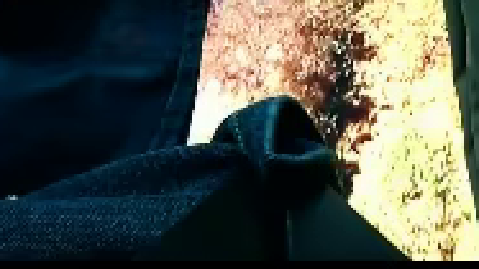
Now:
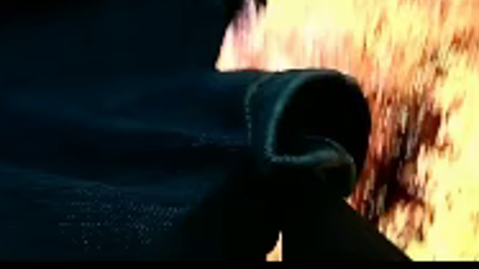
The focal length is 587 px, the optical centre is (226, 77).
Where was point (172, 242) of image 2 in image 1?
on the gripper
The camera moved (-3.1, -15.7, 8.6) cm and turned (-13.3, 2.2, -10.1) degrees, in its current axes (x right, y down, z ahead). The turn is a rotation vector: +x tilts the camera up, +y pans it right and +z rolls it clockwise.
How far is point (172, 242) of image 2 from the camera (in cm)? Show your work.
Same point in image 1: it moves with the camera, so can't triangulate
Estimated depth: about 11.0 cm
